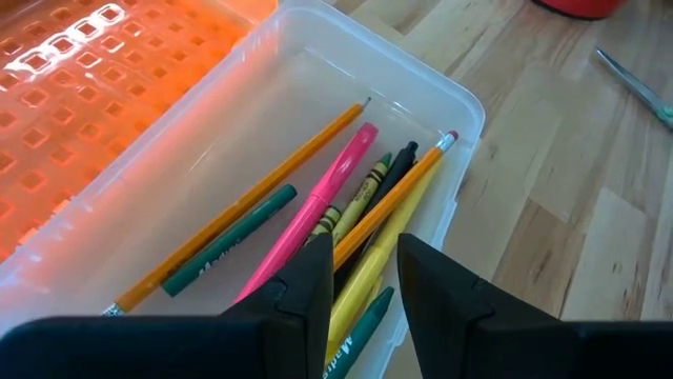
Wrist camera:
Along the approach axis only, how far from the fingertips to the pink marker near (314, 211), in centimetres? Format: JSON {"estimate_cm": 6.3}
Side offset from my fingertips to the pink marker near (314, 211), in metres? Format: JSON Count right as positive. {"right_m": -0.022}
